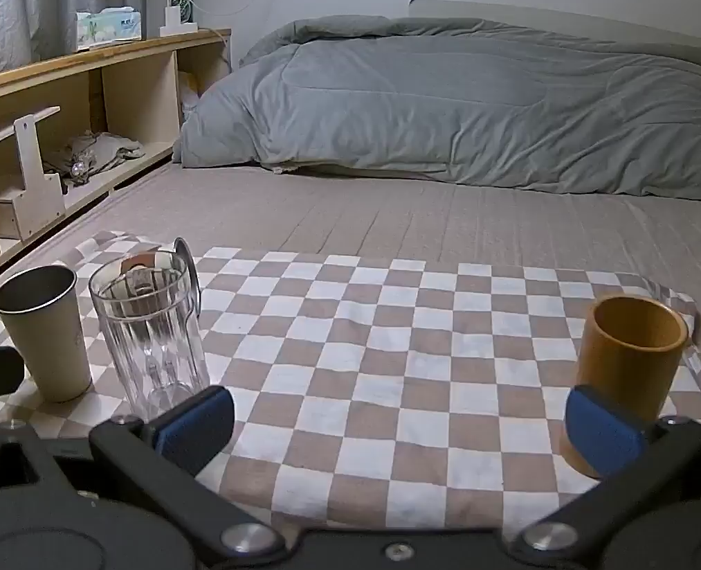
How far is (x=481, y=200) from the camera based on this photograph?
41.26 inches

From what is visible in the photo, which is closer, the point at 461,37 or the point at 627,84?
the point at 627,84

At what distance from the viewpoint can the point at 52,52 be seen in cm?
112.7

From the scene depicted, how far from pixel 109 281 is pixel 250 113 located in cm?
89.2

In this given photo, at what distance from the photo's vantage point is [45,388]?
0.404 metres

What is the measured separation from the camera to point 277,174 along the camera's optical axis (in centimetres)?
117.5

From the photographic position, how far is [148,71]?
1.221 meters

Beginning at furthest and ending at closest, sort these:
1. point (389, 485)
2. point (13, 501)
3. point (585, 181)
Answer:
point (585, 181)
point (389, 485)
point (13, 501)

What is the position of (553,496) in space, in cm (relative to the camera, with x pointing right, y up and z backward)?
(13.9, -15.1, -32.0)

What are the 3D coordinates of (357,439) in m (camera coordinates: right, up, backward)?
(0.004, -0.118, -0.384)

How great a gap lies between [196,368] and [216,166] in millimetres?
916

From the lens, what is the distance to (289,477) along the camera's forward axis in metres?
0.353

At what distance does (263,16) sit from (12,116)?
90.3 cm

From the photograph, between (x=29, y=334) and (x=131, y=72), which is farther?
(x=131, y=72)

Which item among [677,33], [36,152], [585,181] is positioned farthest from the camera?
[677,33]

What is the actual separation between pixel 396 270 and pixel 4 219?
27.12 inches

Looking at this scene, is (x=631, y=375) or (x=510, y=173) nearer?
(x=631, y=375)

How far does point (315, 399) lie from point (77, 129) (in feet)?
3.802

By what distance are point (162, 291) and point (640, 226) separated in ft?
2.984

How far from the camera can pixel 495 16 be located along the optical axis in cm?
129.1

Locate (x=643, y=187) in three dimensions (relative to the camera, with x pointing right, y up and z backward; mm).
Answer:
(673, 223, -1041)

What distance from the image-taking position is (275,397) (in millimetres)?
429

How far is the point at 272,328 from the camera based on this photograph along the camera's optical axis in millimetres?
516
